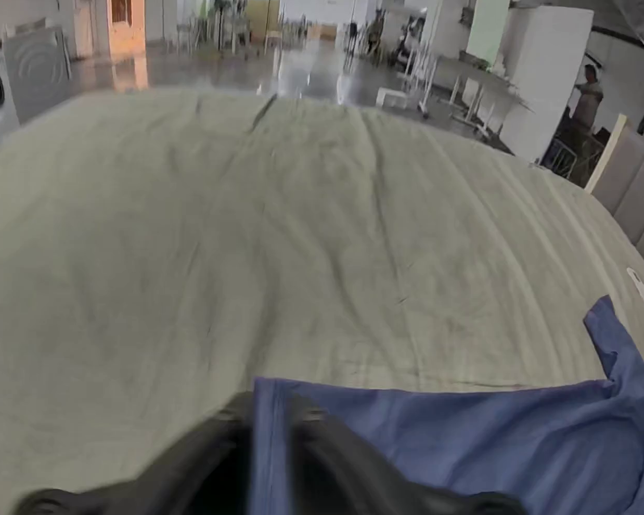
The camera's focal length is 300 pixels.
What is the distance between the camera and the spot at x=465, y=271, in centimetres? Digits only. 33.1
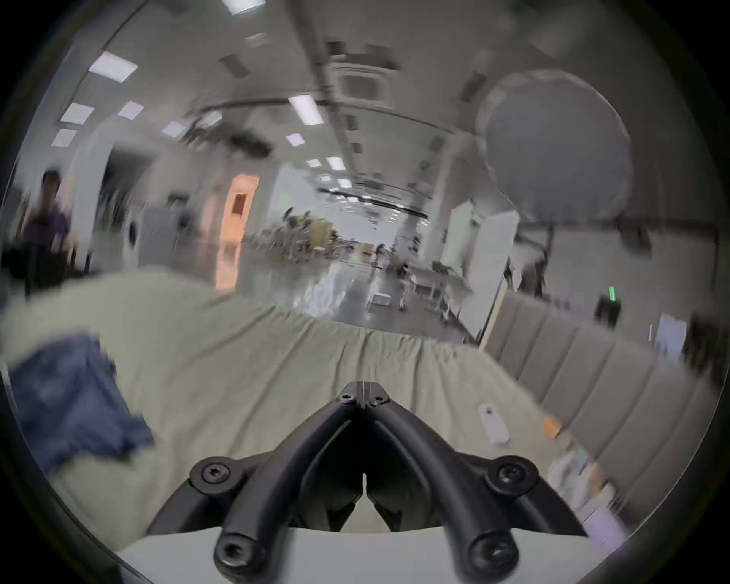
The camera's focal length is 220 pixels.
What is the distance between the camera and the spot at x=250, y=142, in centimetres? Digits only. 499.5
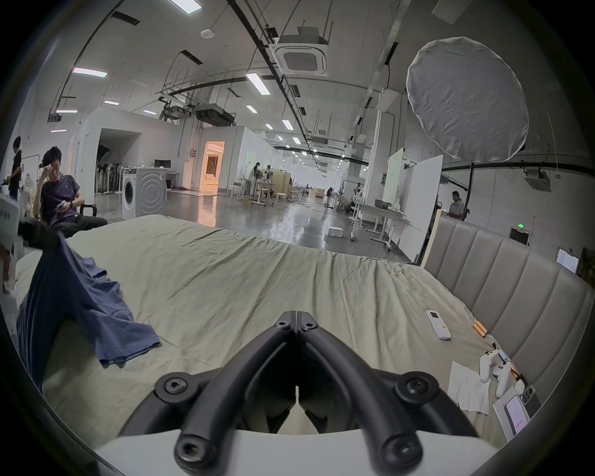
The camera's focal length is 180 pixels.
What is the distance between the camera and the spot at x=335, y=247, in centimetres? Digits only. 271.6
